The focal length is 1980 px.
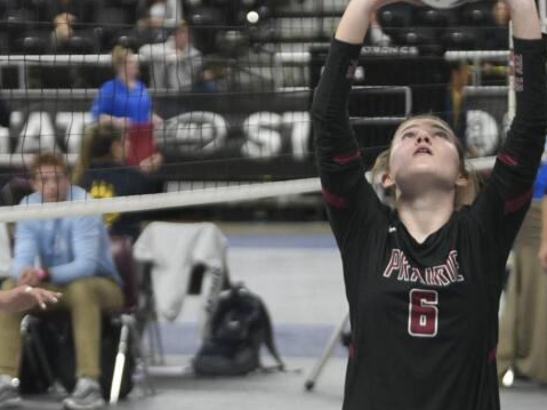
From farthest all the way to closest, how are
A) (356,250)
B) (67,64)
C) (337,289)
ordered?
(337,289), (67,64), (356,250)

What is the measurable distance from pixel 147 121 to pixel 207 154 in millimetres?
3555

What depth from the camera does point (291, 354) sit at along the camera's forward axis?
14339mm

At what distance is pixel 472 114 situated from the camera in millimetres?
11180

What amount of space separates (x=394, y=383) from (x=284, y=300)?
1225cm

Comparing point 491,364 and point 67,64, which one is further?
point 67,64

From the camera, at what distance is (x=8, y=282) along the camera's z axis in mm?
12684

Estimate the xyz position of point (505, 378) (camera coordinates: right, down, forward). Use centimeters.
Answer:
(150, 112, 1273)

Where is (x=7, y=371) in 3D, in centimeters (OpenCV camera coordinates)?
(-163, 102, 1222)

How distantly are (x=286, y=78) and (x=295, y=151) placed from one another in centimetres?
109

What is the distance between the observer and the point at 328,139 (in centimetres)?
493

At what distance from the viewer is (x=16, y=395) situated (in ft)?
40.2

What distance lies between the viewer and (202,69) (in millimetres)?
11637

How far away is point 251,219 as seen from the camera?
2347cm

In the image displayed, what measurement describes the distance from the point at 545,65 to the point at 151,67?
7815mm

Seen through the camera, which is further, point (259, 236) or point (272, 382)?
point (259, 236)

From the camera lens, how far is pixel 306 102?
15269 mm

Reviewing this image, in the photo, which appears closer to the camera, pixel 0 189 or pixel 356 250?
pixel 356 250

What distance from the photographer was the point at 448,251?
4.84 metres

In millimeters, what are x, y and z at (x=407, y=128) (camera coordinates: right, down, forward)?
(336, -193, 4986)

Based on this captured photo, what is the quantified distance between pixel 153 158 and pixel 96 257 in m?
1.97

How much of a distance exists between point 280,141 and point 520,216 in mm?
10832

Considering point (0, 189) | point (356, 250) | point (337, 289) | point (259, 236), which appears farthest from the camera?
point (259, 236)
